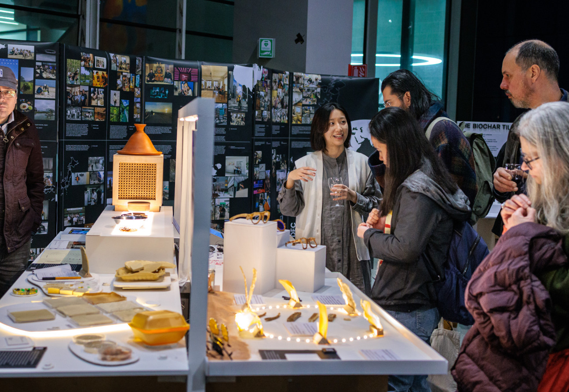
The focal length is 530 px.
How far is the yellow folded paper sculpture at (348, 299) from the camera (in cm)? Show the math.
Opposite edges: (340, 279), (350, 315)
True size ≈ 14.8 cm
Size in pixels = √((350 - 340)² + (315 - 279)²) = 37 px
Distance = focal length · true size / size in pixels = 530 · 14.8 / 37 = 212.0 cm
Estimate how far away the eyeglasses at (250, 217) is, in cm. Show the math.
Opposite edges: (229, 220), (270, 216)
True size ≈ 17.7 cm
Size in pixels = √((270 - 229)² + (220 - 216)²) = 41 px
Distance = focal length · true size / size in pixels = 530 · 17.7 / 41 = 228.8 cm
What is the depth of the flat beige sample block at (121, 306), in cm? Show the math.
Opposite edges: (96, 305), (142, 307)
True size ≈ 17.5 cm
Size in pixels = √((142 - 96)² + (307 - 305)²) = 46 px
Distance = focal length · true size / size in pixels = 530 · 17.5 / 46 = 201.6 cm
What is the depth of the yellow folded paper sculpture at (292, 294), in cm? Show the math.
Opposite edges: (284, 279), (297, 308)
True size ≈ 12.6 cm
Size in pixels = √((297 - 284)² + (308 - 279)²) = 32 px
Distance = focal length · true size / size in pixels = 530 · 12.6 / 32 = 208.7 cm
